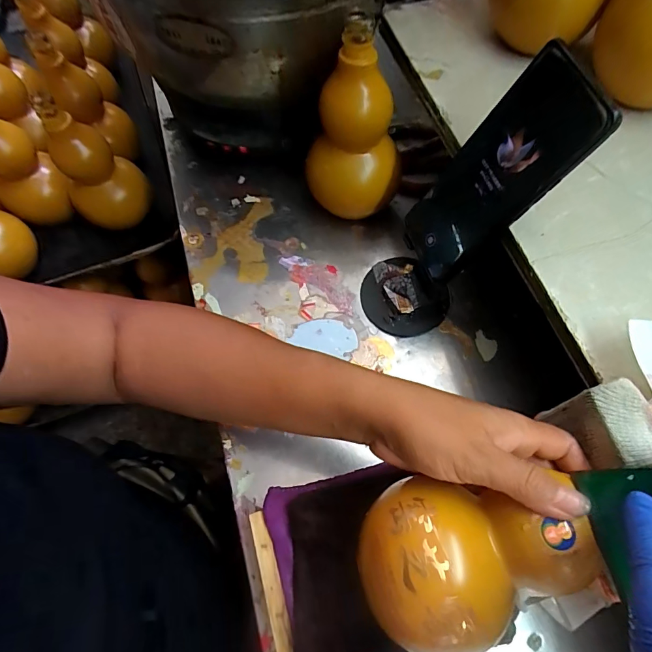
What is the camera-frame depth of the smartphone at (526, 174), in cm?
30.7
